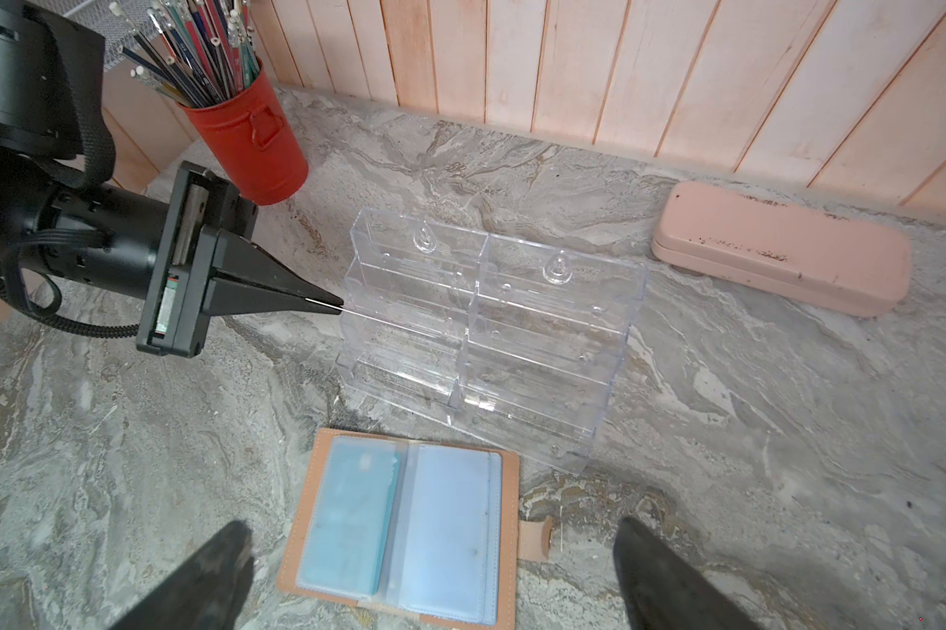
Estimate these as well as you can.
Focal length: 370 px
1. Give the horizontal offset in the image from the fingertips to the long pink case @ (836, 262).
A: 30.4 cm left B: 30.4 cm right
B
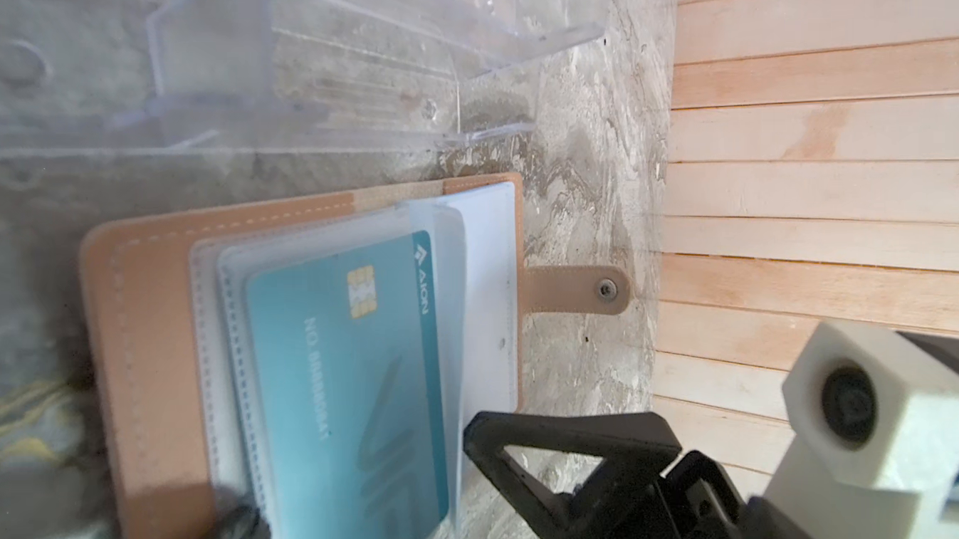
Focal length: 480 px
2. Give the horizontal offset in the image from the fingertips to the teal credit card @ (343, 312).
A: 3.6 cm right B: 3.6 cm left
B
